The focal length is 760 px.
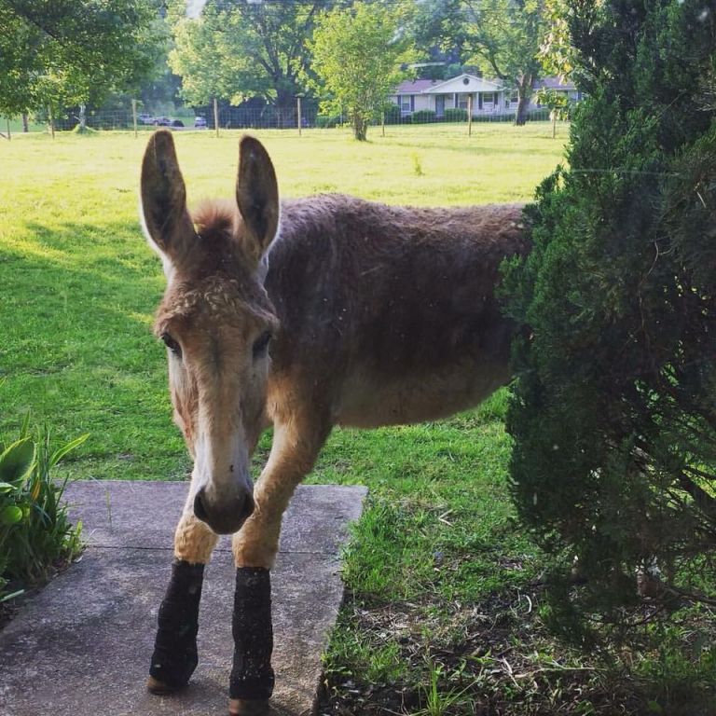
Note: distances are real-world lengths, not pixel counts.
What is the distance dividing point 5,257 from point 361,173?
28.1 feet

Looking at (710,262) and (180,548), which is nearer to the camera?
(710,262)

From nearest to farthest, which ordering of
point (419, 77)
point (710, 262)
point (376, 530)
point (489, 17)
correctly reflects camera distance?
point (710, 262) < point (376, 530) < point (489, 17) < point (419, 77)

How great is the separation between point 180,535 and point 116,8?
33.2 feet

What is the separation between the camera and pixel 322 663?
3021 mm

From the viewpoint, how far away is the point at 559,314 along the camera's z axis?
2176 millimetres

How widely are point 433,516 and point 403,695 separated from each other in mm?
1586

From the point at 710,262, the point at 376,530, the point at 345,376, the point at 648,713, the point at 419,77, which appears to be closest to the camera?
the point at 710,262

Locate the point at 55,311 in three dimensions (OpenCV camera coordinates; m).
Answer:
(-3.58, -0.55, 8.96)

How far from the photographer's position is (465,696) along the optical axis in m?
2.88

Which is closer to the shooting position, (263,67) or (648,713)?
(648,713)

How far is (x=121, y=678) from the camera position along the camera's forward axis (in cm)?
293

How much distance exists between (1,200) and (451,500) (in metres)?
13.4

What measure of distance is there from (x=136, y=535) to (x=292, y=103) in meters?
41.7

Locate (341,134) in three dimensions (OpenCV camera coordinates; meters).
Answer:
(-0.68, -9.29, 31.53)

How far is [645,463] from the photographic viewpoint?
2.26m

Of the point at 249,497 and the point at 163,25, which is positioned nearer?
the point at 249,497

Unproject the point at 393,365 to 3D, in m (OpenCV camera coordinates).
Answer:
(0.17, 0.04, 3.50)

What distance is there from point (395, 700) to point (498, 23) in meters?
36.4

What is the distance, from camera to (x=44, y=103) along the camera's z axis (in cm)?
1115

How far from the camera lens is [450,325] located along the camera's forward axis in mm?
3529

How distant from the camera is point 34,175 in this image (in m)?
17.8

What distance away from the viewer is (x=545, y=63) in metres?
8.21
